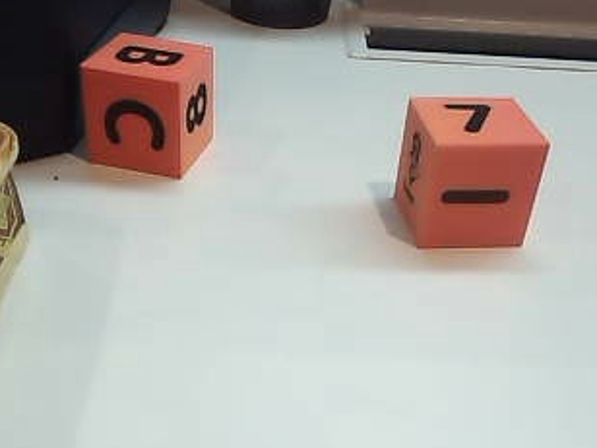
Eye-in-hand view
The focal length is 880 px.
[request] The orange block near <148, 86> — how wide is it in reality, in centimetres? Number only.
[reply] 6.5
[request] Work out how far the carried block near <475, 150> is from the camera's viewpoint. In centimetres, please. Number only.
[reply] 37.3
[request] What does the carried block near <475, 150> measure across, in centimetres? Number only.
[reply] 6.6
